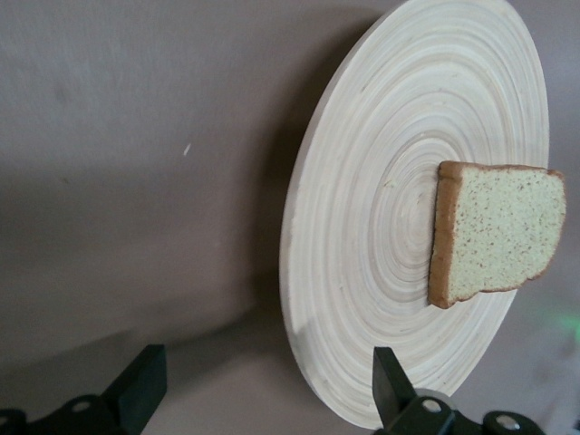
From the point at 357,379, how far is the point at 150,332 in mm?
136

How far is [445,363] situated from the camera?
31.2 cm

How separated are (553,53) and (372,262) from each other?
1.103 ft

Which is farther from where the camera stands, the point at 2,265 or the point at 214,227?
the point at 214,227

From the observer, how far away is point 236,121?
0.583ft

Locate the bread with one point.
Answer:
[497, 232]

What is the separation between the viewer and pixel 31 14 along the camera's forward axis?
0.12 metres

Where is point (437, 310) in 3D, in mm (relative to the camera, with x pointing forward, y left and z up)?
(300, -124, -76)

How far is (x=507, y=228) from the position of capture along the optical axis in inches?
11.08

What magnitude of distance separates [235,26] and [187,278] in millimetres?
126

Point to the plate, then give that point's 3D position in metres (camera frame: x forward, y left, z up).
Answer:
[381,236], at (0.229, -0.057, -0.010)

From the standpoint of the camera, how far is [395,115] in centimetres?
20.6

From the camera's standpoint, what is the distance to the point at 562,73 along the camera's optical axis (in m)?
0.39

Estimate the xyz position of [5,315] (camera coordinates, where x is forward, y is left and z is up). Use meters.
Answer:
(0.138, 0.113, -0.037)

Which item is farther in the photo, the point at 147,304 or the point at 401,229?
the point at 401,229

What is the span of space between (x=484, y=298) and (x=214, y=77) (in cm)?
30.7

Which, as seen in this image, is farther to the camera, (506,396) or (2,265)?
(506,396)

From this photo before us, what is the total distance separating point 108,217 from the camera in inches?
5.98

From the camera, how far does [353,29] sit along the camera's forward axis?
21.0cm
